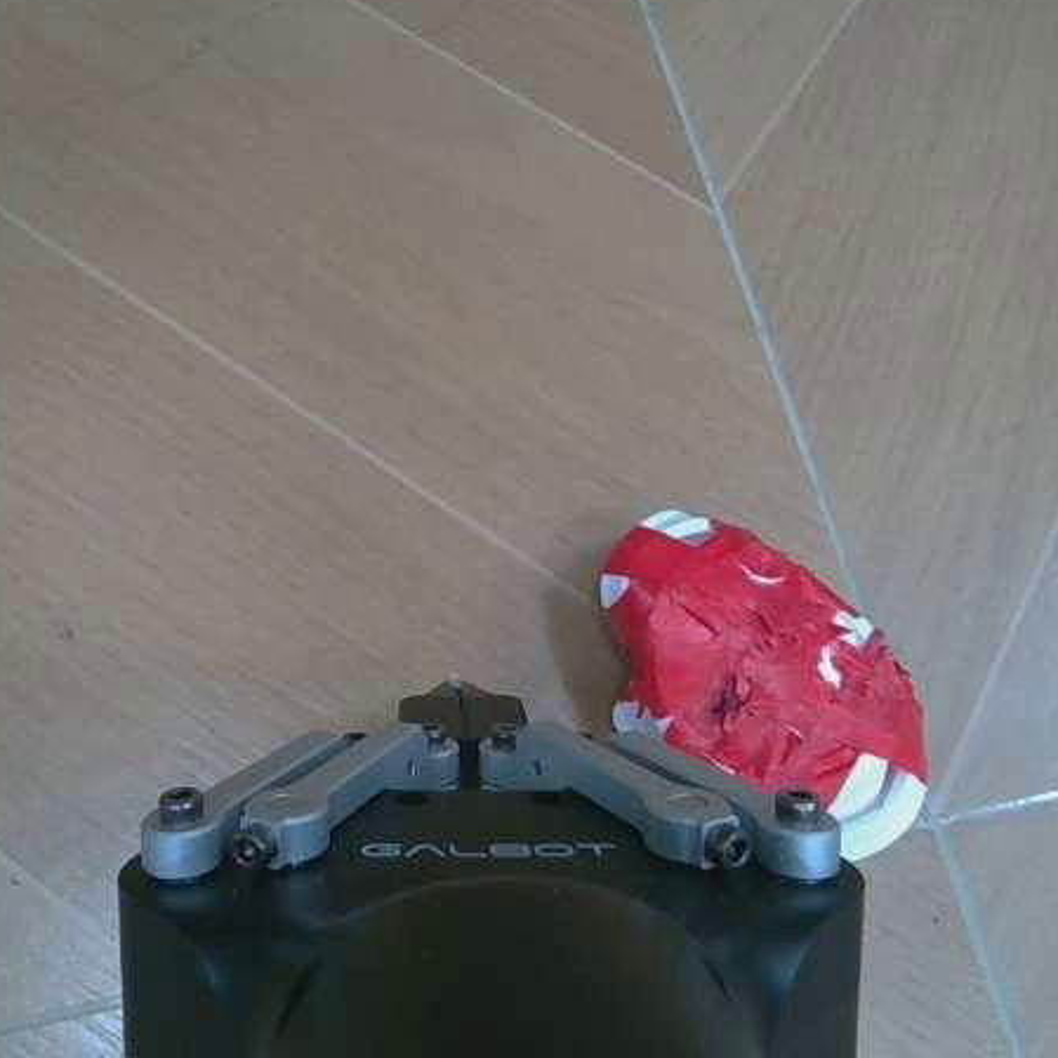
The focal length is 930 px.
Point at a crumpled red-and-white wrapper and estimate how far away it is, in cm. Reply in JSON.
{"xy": [759, 682], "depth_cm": 22.1}
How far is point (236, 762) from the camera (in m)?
0.239
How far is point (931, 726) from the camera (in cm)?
25.8
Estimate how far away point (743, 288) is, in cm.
30.3
